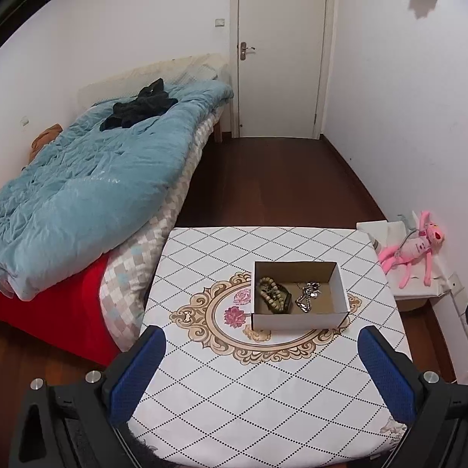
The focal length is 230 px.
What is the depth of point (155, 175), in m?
0.604
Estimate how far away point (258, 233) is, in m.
0.619
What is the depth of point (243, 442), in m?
0.299
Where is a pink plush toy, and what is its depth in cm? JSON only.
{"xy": [430, 238], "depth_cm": 78.4}
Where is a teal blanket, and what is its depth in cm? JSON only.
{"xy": [92, 186], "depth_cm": 46.9}
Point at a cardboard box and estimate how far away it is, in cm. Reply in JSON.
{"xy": [303, 272], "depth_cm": 49.1}
